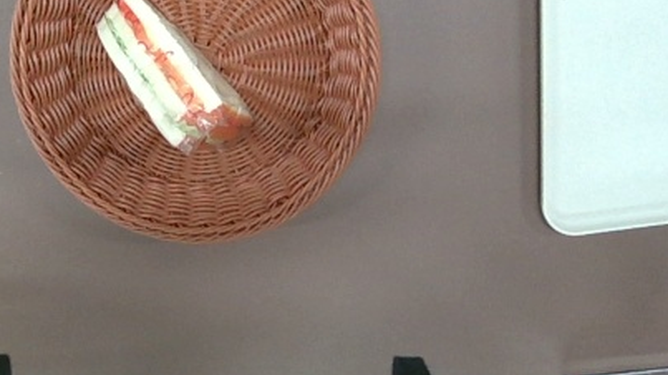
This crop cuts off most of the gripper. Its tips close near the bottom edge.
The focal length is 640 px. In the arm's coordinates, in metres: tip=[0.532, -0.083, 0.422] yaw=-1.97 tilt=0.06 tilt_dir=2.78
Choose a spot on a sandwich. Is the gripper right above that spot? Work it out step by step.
Sandwich: at (171, 70)
Spot straight below the gripper: (235, 126)
Offset right in the image ≈ -0.045 m
Offset up in the image ≈ 0.046 m
Image right, in the arm's axes = (cos(yaw), sin(yaw)) = (cos(-1.97), sin(-1.97)) = (-0.389, -0.921)
Image up, in the arm's axes = (-sin(yaw), cos(yaw)) = (0.921, -0.389)
Move = offset right × image right + offset up × image up = -0.045 × (-0.389, -0.921) + 0.046 × (0.921, -0.389) = (0.060, 0.024) m
Goal = tip + move = (0.532, -0.083) + (0.060, 0.024) = (0.592, -0.059) m
Distance to move = √(0.060² + 0.024²) = 0.065 m
Lined up (within 0.02 m)? 0.065 ≥ 0.02, so no
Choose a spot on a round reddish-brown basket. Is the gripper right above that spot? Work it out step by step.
Round reddish-brown basket: at (290, 160)
Spot straight below the gripper: (235, 126)
Offset right in the image ≈ 0.046 m
Offset up in the image ≈ -0.040 m
Image right, in the arm's axes = (cos(yaw), sin(yaw)) = (cos(-1.97), sin(-1.97)) = (-0.389, -0.921)
Image up, in the arm's axes = (-sin(yaw), cos(yaw)) = (0.921, -0.389)
Move = offset right × image right + offset up × image up = 0.046 × (-0.389, -0.921) + (-0.040) × (0.921, -0.389) = (-0.055, -0.027) m
Goal = tip + move = (0.532, -0.083) + (-0.055, -0.027) = (0.477, -0.110) m
Distance to move = √((-0.055)² + (-0.027)²) = 0.061 m
Lined up (within 0.02 m)? 0.061 ≥ 0.02, so no
